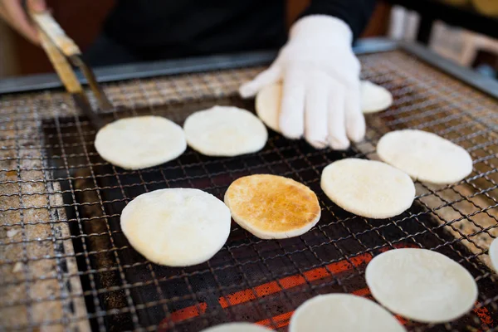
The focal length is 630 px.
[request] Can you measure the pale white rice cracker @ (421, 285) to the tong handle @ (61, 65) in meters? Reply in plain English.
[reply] That's roughly 0.503 m.
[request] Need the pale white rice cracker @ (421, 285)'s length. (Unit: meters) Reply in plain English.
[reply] Looks like 0.108 m.
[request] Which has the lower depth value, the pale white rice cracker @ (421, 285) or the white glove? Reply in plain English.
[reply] The pale white rice cracker is closer to the camera.
